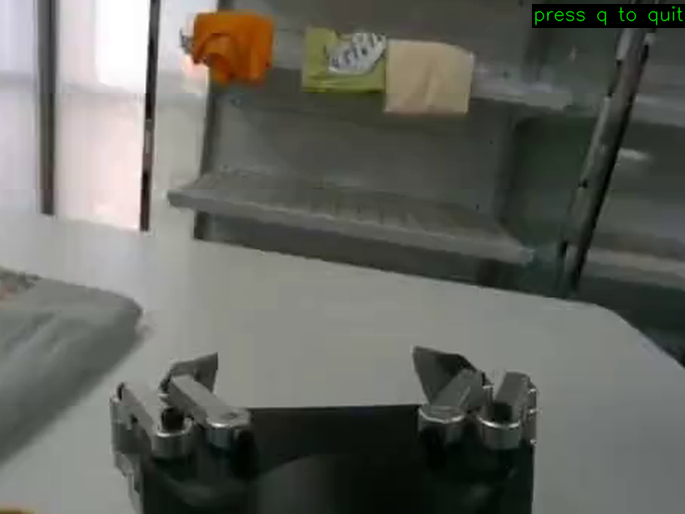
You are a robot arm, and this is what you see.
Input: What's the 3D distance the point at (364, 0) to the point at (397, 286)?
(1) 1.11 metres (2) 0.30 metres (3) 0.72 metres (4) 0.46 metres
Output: 1
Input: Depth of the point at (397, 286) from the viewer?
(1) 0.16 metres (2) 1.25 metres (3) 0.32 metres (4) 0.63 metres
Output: 4
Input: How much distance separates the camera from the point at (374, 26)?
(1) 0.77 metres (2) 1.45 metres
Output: 2
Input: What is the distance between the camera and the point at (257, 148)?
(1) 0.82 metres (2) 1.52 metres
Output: 2
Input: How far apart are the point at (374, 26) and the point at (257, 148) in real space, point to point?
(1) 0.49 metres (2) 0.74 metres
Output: 1
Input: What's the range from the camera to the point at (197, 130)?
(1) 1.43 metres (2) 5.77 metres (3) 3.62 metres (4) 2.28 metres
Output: 1
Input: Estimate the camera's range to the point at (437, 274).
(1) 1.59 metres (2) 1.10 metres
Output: 1
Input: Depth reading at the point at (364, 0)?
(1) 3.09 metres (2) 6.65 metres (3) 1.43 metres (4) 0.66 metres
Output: 3
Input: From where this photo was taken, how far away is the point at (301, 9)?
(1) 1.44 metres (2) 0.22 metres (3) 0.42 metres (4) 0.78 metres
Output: 1
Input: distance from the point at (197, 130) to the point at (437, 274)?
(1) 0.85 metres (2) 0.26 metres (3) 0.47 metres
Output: 1
